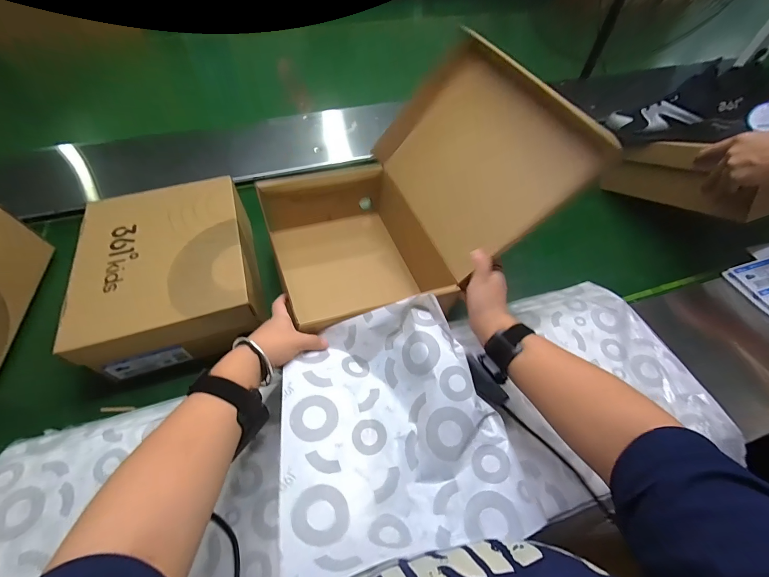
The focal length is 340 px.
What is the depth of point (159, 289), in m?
0.49
